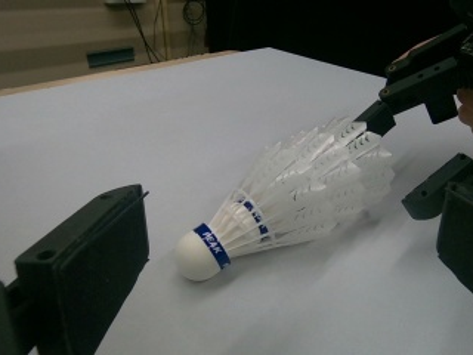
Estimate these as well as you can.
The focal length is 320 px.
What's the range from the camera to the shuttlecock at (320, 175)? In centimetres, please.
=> Its depth is about 17.1 centimetres.
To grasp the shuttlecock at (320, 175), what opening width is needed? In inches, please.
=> 2.1 inches wide.
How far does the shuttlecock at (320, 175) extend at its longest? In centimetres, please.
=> 12.7 centimetres.
